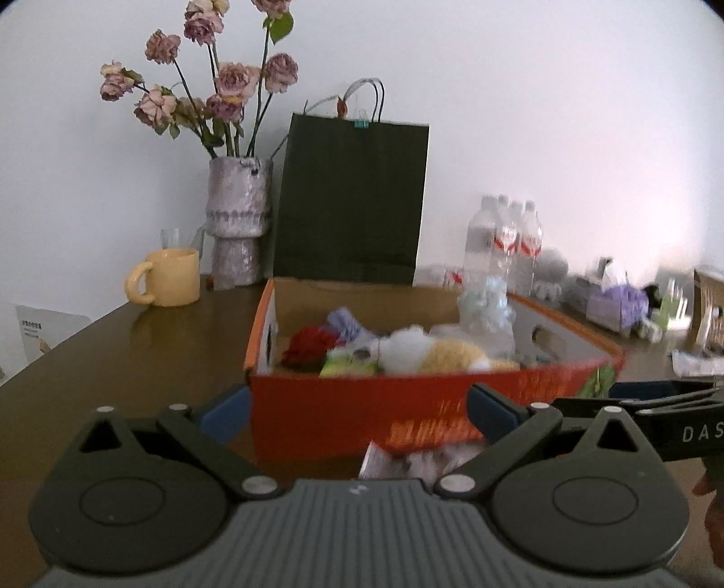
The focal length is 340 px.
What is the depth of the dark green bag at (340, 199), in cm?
60.1
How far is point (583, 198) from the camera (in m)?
0.693
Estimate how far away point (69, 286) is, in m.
0.707
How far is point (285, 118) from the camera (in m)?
0.623
